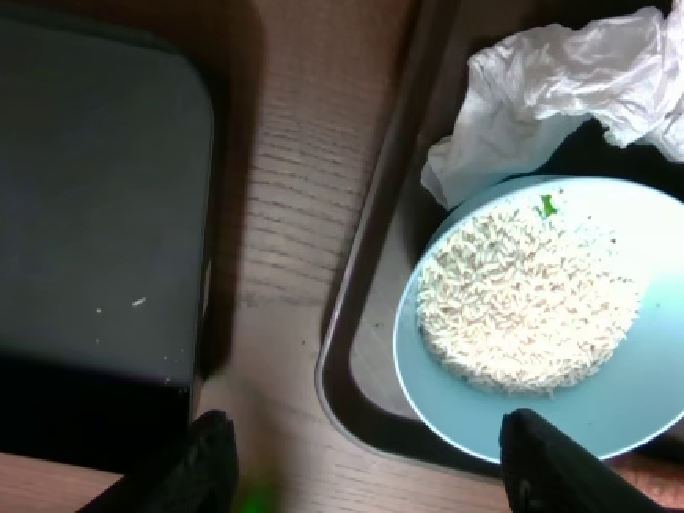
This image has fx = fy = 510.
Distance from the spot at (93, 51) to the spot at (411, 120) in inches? 4.9 inches
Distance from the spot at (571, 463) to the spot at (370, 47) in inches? 6.4 inches
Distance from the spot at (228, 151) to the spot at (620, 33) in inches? 5.8 inches
